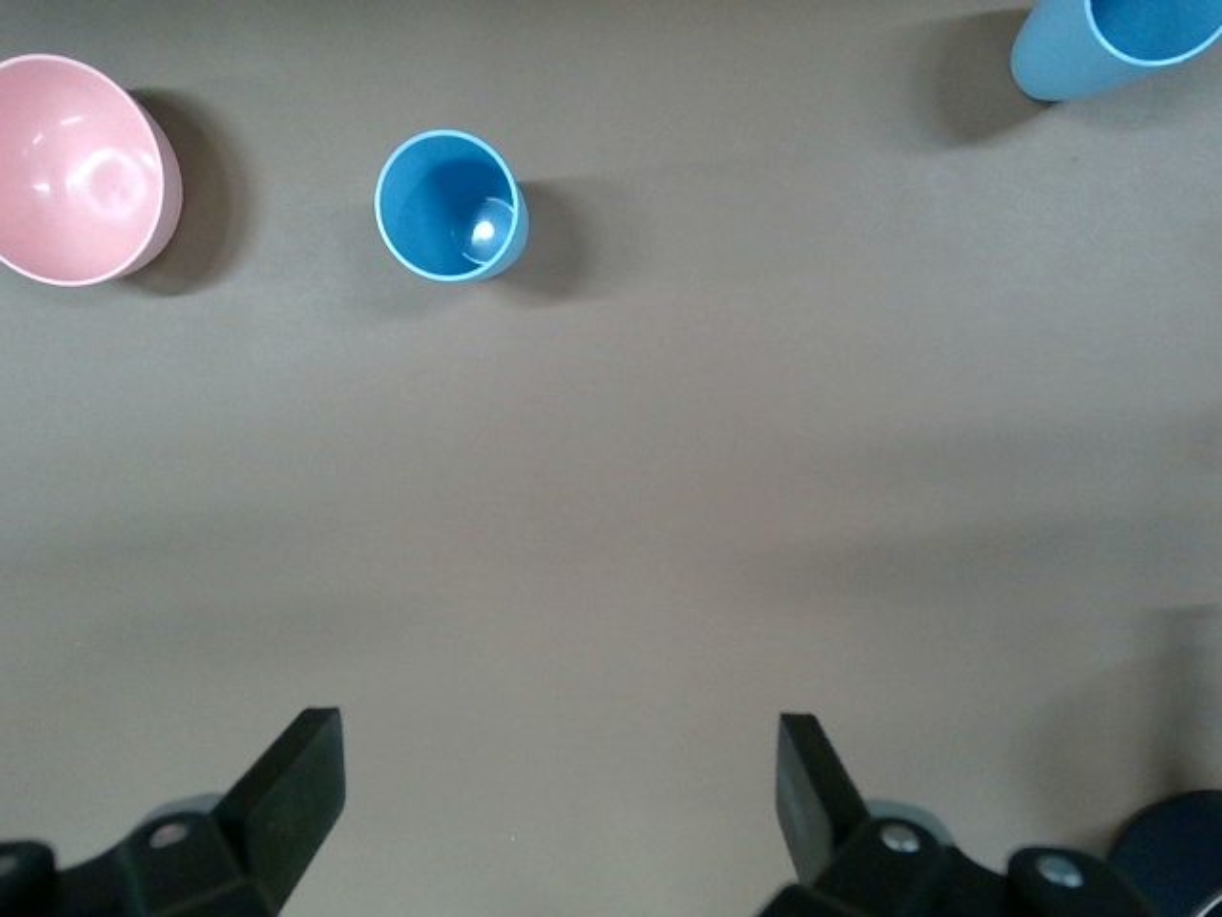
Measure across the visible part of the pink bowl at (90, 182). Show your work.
True size ≈ 13.2 cm
Opposite edges: (90, 67), (90, 283)
Apparent size = 283 − 67 = 216 px
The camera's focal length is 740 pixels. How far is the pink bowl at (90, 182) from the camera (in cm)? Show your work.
Distance from the camera = focal length × true size / apparent size = 740 × 13.2 / 216 = 45.2 cm
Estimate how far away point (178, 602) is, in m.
0.565
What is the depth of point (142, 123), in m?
0.447
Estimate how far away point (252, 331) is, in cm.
52.1
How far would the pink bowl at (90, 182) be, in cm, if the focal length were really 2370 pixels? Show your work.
Distance from the camera = focal length × true size / apparent size = 2370 × 13.2 / 216 = 144.8 cm
